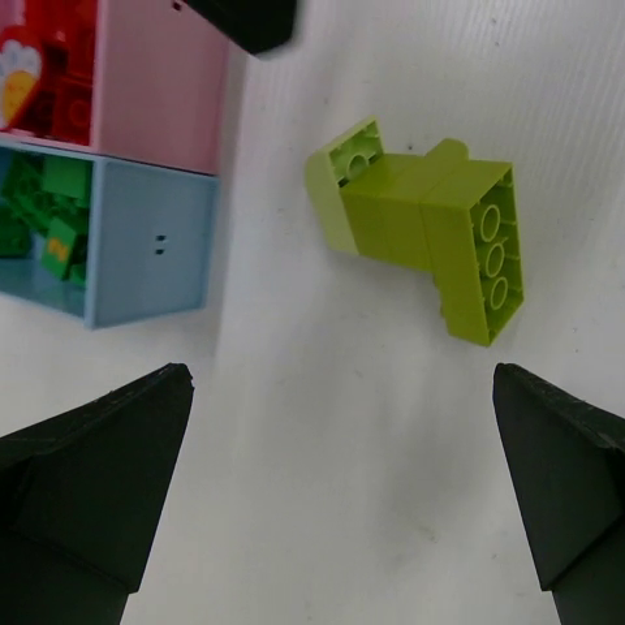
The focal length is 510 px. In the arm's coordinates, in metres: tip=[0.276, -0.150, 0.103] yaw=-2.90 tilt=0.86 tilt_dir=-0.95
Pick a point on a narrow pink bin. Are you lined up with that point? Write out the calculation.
Narrow pink bin: pixel (162, 57)
Where the gripper would land if lowered straight down: (428, 333)
Error right in the image ~ -0.108 m
Error up in the image ~ 0.123 m
Image right, in the arm's axes = (cos(yaw), sin(yaw)) = (cos(-2.90), sin(-2.90)) = (-0.971, -0.239)
Image up, in the arm's axes = (-sin(yaw), cos(yaw)) = (0.239, -0.971)
Move = error right * image right + error up * image up = -0.108 * (-0.971, -0.239) + 0.123 * (0.239, -0.971) = (0.134, -0.094) m
New position = tip + move = (0.276, -0.150) + (0.134, -0.094) = (0.410, -0.244) m
Distance to move = sqrt(0.134**2 + (-0.094)**2) = 0.164 m
Lined up (within 0.02 m)? 0.164 >= 0.02, so no
